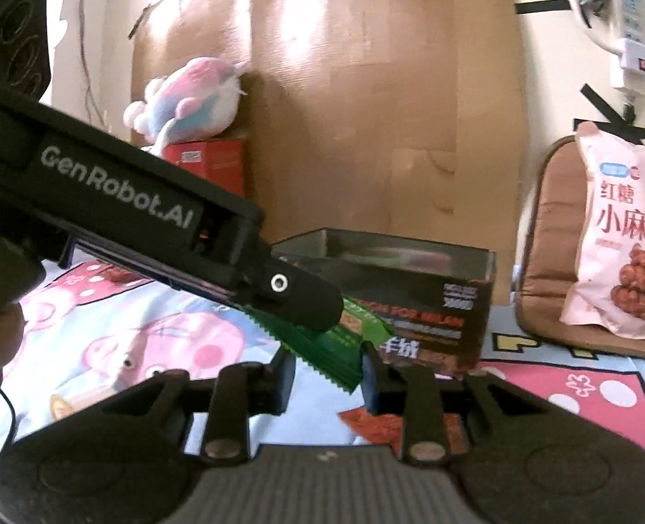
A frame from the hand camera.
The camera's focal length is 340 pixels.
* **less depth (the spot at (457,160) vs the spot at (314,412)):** The spot at (314,412)
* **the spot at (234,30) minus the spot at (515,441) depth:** 43 cm
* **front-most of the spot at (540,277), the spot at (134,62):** The spot at (540,277)
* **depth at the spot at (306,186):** 52 cm
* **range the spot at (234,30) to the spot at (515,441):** 64 cm
